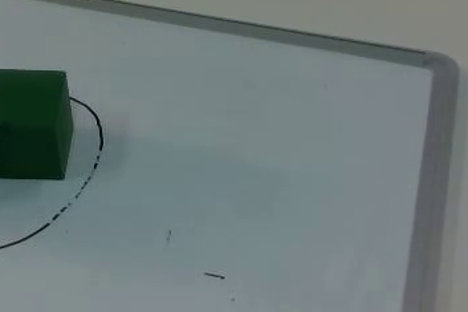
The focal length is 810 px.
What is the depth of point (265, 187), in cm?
49.5
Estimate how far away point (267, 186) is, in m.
0.50
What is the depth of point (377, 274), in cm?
45.2
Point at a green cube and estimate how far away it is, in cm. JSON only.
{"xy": [24, 116], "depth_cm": 46.7}
